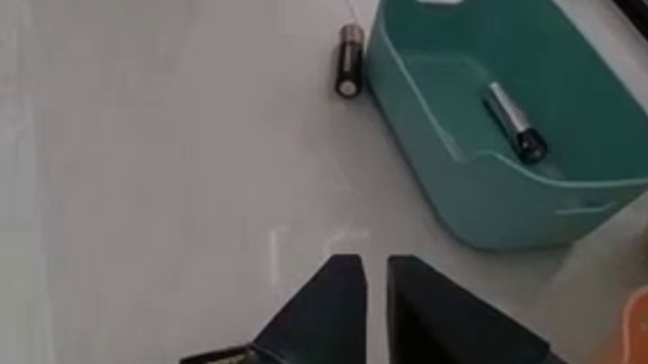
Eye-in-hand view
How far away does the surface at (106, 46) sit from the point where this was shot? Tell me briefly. The distance between the lens and the surface at (106, 46) is 35.1 centimetres.
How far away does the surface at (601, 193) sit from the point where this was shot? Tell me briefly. The distance between the lens and the surface at (601, 193) is 30.2 centimetres.
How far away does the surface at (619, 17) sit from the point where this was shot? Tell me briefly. The distance between the lens and the surface at (619, 17) is 55.1 centimetres.
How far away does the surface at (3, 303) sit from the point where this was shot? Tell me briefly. The distance between the lens and the surface at (3, 303) is 24.9 centimetres.
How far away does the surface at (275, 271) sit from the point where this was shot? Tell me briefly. The distance between the lens and the surface at (275, 271) is 29.5 centimetres.
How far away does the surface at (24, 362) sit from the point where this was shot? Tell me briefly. The distance between the lens and the surface at (24, 362) is 23.9 centimetres.
